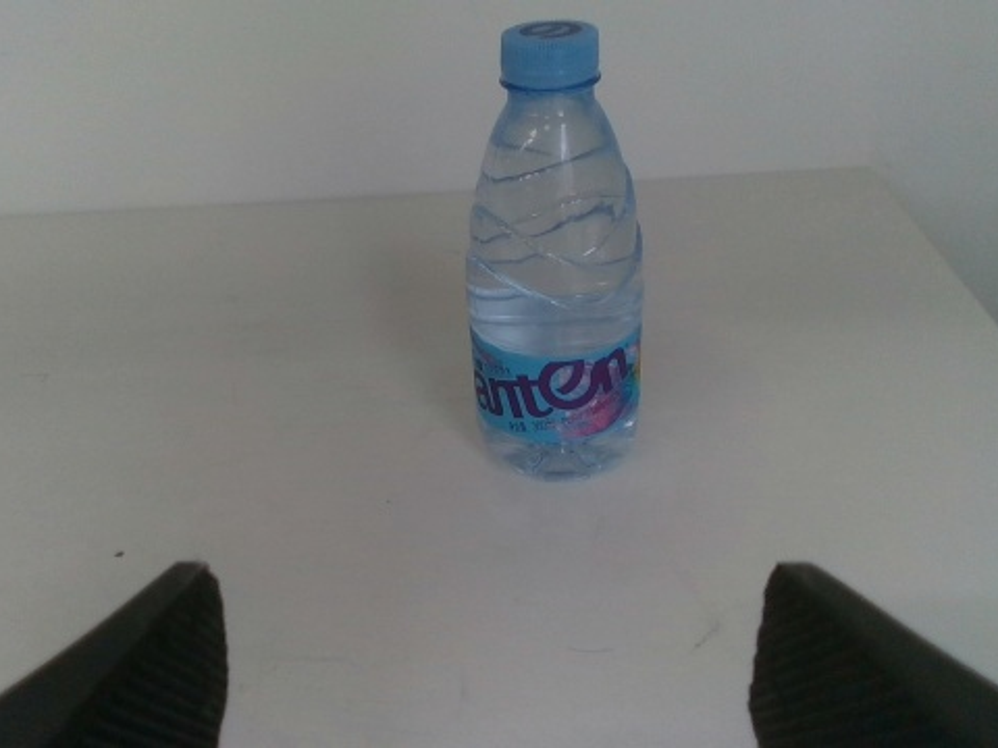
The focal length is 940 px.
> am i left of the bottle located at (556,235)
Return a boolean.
true
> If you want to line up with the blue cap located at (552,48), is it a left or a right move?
right
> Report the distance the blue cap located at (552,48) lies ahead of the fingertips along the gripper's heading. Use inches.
around 7.8 in
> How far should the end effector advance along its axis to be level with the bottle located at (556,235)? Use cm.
around 20.5 cm
